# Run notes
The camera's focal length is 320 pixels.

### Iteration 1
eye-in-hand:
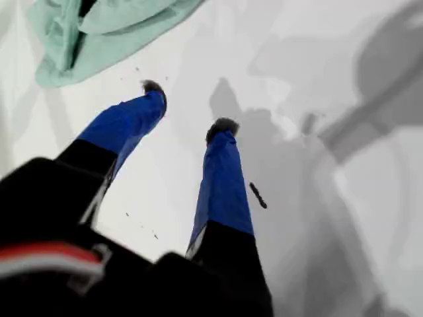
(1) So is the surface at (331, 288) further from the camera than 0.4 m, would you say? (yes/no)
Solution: No.

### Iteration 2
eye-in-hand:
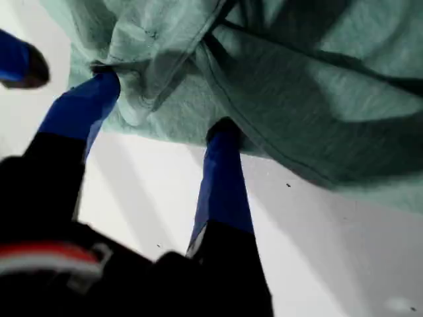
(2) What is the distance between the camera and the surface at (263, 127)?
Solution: 0.146 m.
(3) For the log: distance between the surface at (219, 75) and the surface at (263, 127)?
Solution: 0.031 m.
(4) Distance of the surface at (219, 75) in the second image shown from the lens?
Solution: 0.147 m.
